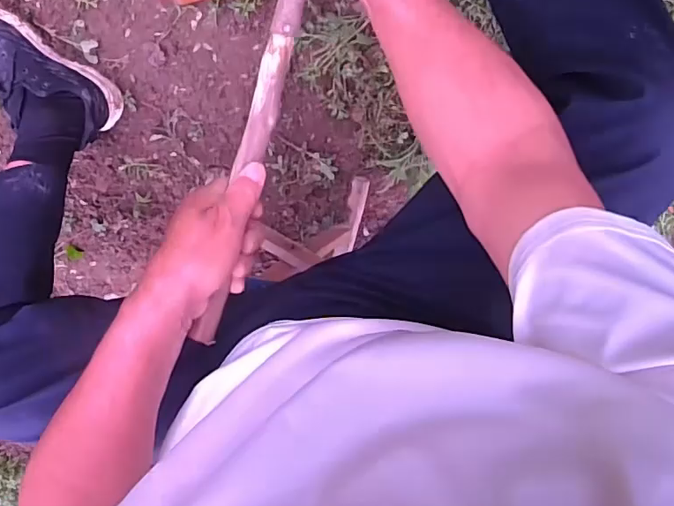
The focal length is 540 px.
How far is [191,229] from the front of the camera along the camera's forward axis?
0.385m

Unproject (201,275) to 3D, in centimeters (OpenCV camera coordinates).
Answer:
(-9.6, 1.7, 38.0)

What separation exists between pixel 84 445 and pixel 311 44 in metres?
0.580

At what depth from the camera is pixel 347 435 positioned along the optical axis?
284mm

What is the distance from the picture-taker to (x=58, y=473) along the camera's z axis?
32.6cm

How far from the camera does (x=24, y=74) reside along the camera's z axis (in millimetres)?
558

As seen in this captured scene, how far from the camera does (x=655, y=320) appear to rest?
214 millimetres

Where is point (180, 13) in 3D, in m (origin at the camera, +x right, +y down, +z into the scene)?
(-0.202, -0.318, 0.649)

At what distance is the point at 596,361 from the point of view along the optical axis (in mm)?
216

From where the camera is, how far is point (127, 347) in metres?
0.357

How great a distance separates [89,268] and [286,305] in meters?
0.522

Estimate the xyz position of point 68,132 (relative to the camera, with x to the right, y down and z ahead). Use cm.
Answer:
(-32.5, -14.1, 58.9)

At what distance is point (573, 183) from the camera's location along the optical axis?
0.318m

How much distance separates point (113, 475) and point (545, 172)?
0.353 metres

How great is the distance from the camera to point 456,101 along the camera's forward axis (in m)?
0.351

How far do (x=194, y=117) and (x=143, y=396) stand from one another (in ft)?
1.582
